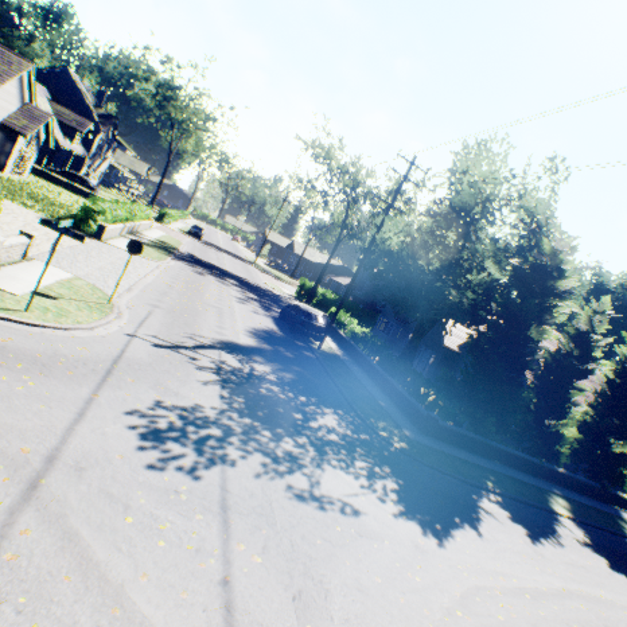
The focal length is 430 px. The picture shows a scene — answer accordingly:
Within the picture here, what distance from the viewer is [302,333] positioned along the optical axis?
83.2 ft

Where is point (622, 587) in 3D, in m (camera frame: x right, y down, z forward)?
(8.99, 7.98, 11.63)

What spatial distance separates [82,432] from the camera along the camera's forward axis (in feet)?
25.5

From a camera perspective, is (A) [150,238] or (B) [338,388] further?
(A) [150,238]

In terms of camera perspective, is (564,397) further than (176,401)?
Yes

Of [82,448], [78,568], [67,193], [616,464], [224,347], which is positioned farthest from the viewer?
[67,193]

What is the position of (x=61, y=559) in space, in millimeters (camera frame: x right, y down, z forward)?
(-2857, 2824, 5281)

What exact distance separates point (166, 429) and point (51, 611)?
14.5 ft

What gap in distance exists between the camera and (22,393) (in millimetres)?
8117

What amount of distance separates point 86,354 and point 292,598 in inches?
294

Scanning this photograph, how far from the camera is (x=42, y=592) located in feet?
15.8

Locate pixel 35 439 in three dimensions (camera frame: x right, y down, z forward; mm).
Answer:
(-4209, 1936, 7101)

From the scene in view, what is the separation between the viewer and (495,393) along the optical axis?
61.2 ft

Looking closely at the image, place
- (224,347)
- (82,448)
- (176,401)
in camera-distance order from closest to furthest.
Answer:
(82,448)
(176,401)
(224,347)

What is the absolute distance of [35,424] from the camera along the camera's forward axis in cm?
745

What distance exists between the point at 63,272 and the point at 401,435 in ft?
43.9

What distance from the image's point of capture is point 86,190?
42.8 m

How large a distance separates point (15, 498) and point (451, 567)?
7.76 metres

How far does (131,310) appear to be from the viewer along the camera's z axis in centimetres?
1574

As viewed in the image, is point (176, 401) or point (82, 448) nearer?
point (82, 448)

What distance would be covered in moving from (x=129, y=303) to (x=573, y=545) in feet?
56.8

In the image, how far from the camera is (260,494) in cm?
828

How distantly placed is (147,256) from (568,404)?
1001 inches
